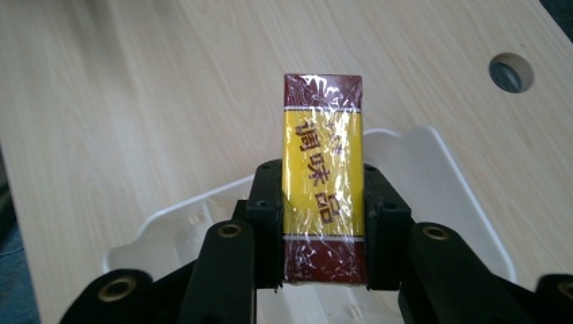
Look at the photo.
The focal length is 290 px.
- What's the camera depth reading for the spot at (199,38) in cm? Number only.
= 32.3
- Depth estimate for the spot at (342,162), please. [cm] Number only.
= 8.7
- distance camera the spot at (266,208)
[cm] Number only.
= 7.5
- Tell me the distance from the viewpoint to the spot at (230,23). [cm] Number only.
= 32.8
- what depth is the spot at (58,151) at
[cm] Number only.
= 28.9
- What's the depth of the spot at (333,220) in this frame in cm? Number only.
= 8.3
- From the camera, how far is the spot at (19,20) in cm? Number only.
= 32.5
